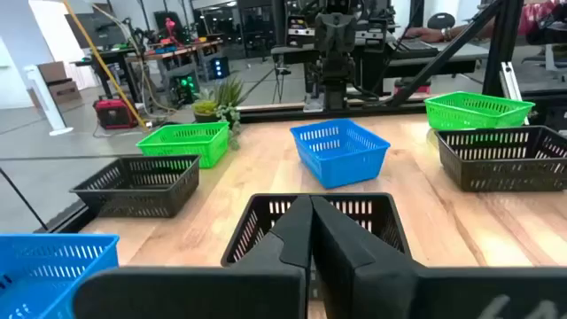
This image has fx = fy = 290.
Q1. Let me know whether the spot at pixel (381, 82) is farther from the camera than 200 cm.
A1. No.

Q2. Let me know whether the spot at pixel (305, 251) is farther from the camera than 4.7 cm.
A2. Yes.

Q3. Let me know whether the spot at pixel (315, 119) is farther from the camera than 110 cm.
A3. No.

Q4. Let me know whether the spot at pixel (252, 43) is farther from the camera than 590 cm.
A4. No.

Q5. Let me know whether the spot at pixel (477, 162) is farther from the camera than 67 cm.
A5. No.

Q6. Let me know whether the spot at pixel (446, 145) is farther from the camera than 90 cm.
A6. No.

